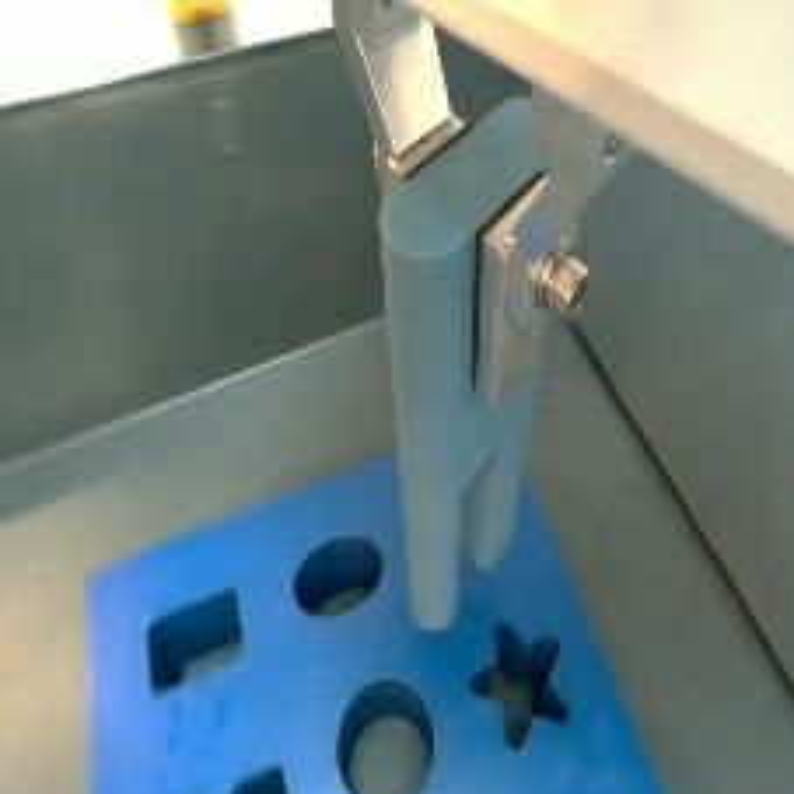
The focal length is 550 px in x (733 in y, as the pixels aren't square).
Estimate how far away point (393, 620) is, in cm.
26.5
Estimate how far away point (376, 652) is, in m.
0.258
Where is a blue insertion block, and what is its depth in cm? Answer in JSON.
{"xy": [229, 697], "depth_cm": 24.6}
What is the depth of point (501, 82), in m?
0.372
